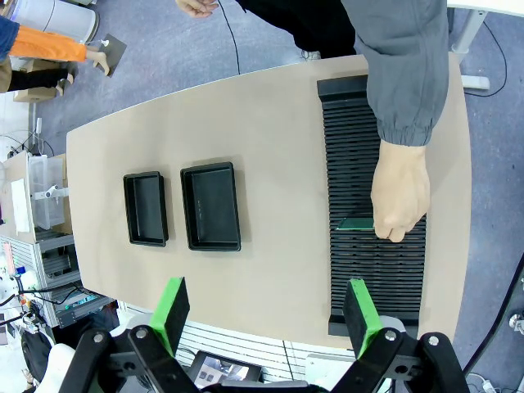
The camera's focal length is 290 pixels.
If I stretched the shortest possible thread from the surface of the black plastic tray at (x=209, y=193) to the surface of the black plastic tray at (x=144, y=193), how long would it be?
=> Approx. 66 millimetres
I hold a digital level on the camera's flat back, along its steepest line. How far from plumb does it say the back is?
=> Approx. 65°
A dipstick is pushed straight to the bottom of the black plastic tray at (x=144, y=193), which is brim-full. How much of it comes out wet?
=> Approx. 29 millimetres
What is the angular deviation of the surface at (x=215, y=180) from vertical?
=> Approx. 89°
